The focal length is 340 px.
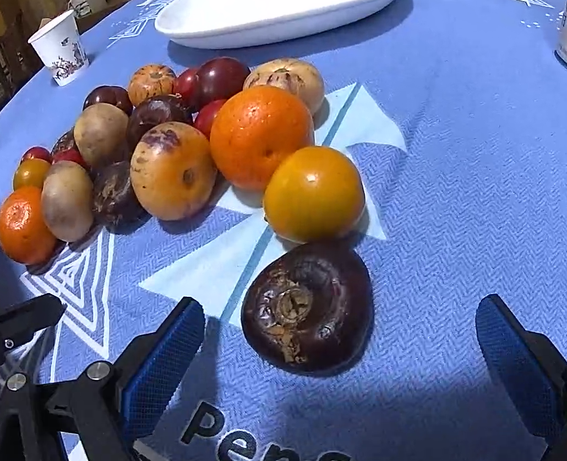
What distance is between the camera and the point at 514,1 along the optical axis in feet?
0.80

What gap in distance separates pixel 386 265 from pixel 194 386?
0.290 feet

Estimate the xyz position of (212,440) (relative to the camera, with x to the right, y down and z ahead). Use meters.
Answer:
(-0.028, 0.074, 0.103)

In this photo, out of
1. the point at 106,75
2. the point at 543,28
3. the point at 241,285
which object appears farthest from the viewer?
the point at 106,75

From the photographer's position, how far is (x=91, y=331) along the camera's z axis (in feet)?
0.46

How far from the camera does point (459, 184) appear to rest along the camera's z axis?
0.14 metres

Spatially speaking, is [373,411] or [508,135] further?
[508,135]

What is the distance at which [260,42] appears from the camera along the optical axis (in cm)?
22.5

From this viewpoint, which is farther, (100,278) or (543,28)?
(543,28)

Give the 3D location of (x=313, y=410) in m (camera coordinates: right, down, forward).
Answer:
(0.008, 0.061, 0.104)

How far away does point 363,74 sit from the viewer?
20.3cm

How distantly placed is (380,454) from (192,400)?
0.07 metres

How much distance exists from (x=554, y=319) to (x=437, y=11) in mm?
289

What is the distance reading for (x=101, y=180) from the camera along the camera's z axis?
171 mm

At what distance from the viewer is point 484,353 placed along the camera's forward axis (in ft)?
0.31

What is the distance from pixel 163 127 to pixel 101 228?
80mm

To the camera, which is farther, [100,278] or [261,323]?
[100,278]

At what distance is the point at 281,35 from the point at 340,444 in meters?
0.24

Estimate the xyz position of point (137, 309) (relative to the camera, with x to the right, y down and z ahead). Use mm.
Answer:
(-67, 36, 142)

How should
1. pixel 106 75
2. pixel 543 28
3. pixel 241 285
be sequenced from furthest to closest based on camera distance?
pixel 106 75, pixel 543 28, pixel 241 285

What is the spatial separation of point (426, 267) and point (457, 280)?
1.3 centimetres

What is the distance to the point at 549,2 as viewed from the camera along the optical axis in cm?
23.4

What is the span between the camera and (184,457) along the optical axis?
9.9cm
